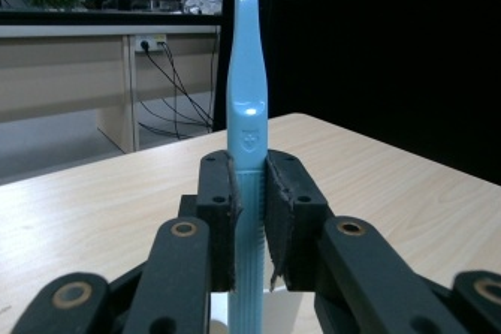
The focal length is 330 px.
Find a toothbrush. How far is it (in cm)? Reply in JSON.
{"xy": [246, 104], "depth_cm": 9.5}
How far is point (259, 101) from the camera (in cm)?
9.4
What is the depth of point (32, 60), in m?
1.298
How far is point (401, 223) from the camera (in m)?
0.388
